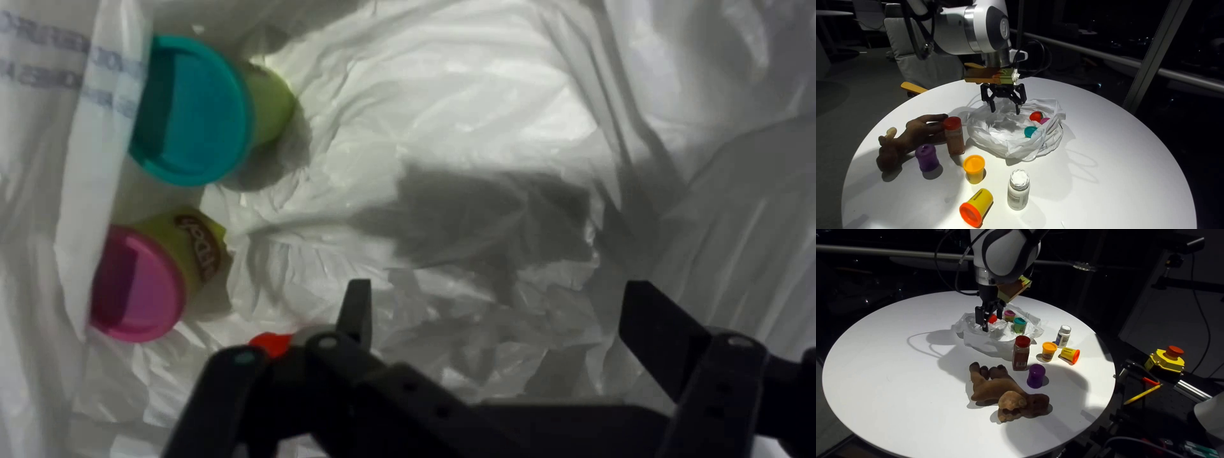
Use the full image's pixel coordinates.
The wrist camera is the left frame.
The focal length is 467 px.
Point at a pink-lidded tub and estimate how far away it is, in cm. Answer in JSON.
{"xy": [155, 274], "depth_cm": 18.1}
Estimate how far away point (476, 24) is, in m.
0.18
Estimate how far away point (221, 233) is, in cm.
22.1
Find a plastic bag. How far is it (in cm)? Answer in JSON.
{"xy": [445, 114], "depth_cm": 19.0}
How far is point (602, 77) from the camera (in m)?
0.18
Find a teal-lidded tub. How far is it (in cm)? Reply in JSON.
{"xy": [201, 111], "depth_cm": 15.8}
